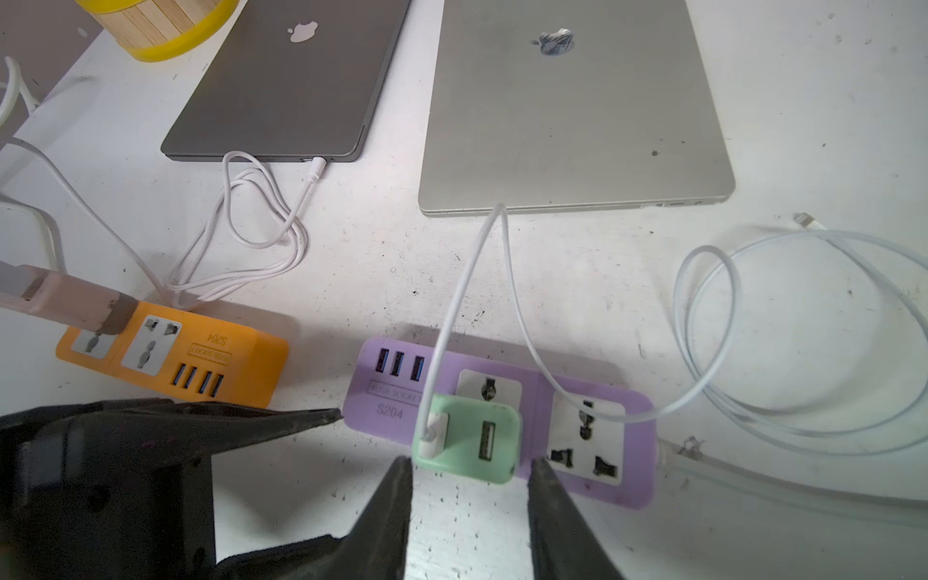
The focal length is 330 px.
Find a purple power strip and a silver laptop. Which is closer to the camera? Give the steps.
Purple power strip: pixel (384, 395), depth ~ 17.9 cm
Silver laptop: pixel (572, 117), depth ~ 24.9 cm
Comparison: 17.9 < 24.9
Closer: purple power strip
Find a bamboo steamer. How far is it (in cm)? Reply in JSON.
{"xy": [156, 29], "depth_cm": 37.7}
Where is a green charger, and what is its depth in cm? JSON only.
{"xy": [478, 427], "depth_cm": 12.5}
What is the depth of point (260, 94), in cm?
32.4
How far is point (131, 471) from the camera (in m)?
0.108
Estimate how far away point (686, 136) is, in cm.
22.7
